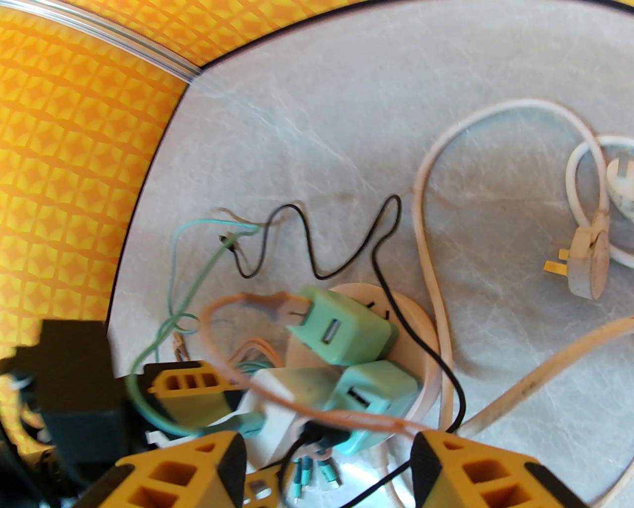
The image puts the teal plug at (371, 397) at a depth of 13.5 cm.
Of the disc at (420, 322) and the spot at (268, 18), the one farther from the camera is the spot at (268, 18).
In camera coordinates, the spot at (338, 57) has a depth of 30.1 cm.
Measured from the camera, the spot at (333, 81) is 29.7 cm away.
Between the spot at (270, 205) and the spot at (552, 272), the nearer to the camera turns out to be the spot at (552, 272).
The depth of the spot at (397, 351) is 19.1 cm.
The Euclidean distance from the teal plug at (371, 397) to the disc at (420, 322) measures 7.3 cm.
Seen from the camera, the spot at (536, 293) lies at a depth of 15.9 cm.
